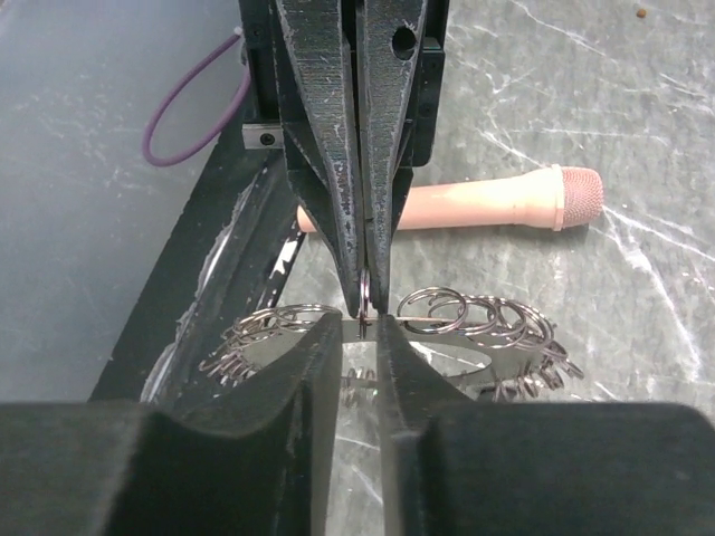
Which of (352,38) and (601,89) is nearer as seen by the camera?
(352,38)

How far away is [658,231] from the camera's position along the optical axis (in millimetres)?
362

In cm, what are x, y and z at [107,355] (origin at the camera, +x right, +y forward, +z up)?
(-20.9, 41.3, -7.4)

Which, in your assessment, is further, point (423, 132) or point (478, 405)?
point (423, 132)

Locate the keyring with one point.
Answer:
(474, 318)

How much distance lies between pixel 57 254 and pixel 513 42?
473 mm

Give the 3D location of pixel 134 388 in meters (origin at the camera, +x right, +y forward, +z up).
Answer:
(-0.180, 0.397, -0.097)

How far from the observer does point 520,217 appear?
1.178 feet

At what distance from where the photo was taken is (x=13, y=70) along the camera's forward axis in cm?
56.8

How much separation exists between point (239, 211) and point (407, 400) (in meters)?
0.381

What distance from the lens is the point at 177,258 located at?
0.432m

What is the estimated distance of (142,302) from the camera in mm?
423

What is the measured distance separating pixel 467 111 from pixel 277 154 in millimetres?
178

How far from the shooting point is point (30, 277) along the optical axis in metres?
0.459

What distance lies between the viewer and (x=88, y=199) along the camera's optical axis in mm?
477

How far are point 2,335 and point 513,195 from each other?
0.457 meters

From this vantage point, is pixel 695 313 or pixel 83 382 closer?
pixel 695 313

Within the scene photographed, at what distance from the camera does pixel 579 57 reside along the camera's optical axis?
42.9 cm
